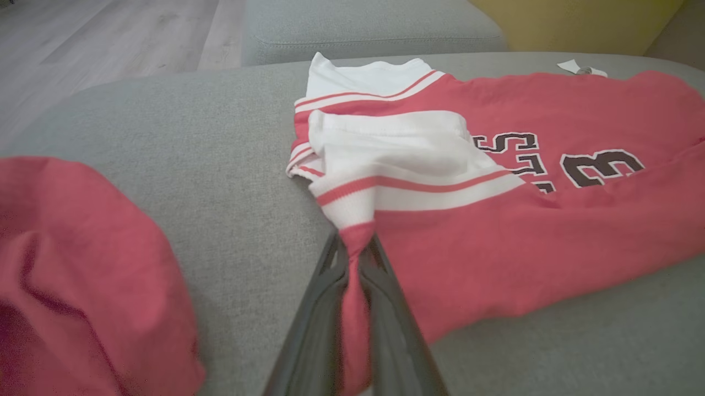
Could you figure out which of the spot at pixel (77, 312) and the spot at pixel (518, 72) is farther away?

The farther one is the spot at pixel (518, 72).

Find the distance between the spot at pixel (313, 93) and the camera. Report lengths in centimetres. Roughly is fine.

The camera is 25cm from the spot at pixel (313, 93).

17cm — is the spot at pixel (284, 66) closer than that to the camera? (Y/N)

N

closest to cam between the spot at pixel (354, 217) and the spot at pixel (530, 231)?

The spot at pixel (354, 217) is closer to the camera.

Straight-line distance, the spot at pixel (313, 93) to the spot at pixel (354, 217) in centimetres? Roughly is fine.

About 20cm.

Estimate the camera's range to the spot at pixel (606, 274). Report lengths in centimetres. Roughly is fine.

It's roughly 14cm from the lens.

